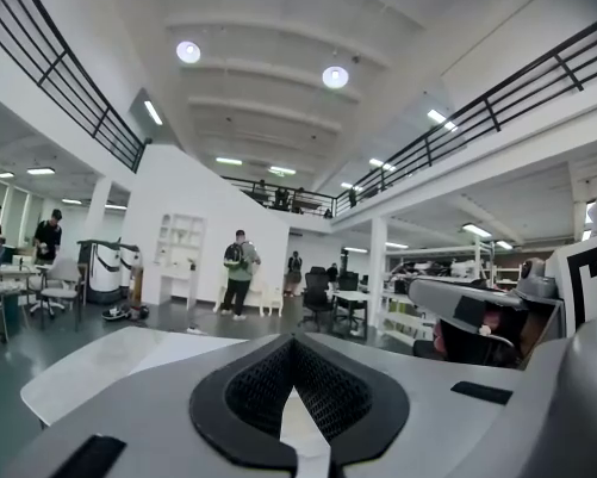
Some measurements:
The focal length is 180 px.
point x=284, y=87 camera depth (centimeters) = 411.0
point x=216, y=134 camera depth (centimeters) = 565.8
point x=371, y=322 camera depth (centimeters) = 316.5
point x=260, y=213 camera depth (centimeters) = 378.1
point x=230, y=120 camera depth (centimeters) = 511.4
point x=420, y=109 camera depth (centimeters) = 384.7
